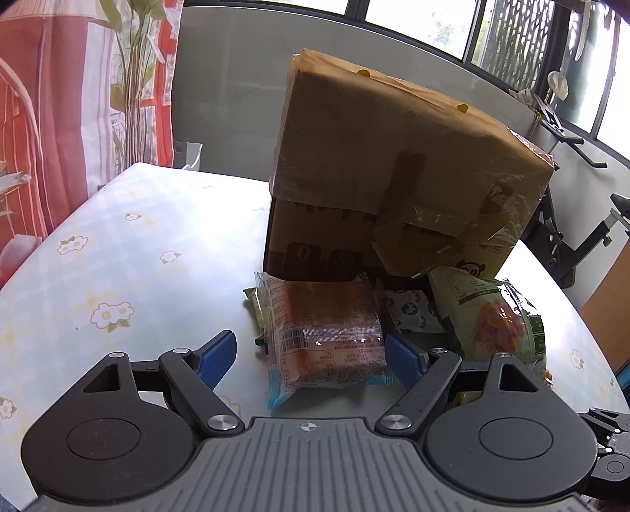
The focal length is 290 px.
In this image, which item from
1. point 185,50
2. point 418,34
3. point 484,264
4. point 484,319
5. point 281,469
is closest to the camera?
point 281,469

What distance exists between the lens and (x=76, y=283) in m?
0.25

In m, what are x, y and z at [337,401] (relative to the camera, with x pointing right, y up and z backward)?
(0.024, -0.110, -0.222)

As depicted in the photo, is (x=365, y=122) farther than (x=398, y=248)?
No

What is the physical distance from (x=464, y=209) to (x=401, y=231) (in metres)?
0.07

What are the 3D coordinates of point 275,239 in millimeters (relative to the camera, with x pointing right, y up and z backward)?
(-33, 26, -286)

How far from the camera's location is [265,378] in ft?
0.74

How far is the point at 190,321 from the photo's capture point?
0.828ft

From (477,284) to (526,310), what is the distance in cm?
6.4

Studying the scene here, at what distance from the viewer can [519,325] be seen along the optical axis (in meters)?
0.23

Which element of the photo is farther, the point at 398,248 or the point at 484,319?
the point at 398,248

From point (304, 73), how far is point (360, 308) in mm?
195

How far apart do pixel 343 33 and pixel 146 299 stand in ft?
4.74

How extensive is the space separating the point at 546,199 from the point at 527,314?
1.50 meters

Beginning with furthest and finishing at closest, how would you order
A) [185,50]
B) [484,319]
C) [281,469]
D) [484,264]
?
1. [185,50]
2. [484,264]
3. [484,319]
4. [281,469]

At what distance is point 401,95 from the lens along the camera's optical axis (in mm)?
196

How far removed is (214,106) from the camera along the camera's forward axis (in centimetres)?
124.3

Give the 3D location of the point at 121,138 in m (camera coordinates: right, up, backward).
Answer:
(-0.385, 0.262, -0.475)

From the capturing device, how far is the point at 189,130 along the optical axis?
4.259 feet

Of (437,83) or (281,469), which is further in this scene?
(437,83)

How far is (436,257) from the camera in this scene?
294 millimetres

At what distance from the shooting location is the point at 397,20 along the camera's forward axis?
1135mm

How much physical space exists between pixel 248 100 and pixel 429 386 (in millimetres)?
1484
